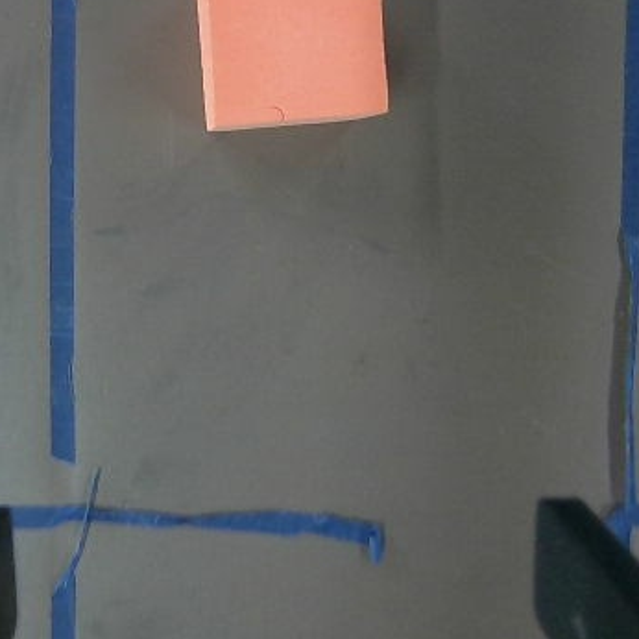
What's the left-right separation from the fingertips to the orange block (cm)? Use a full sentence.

Measured sideways from the fingers, the position of the orange block is 1.5 centimeters right.

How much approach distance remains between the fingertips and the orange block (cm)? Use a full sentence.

The axial distance from the jaws to the orange block is 14.1 centimeters.

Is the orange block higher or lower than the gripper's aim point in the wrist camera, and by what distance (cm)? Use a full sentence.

In the gripper frame, the orange block's up/down displacement from the approach line is 11.3 centimeters up.

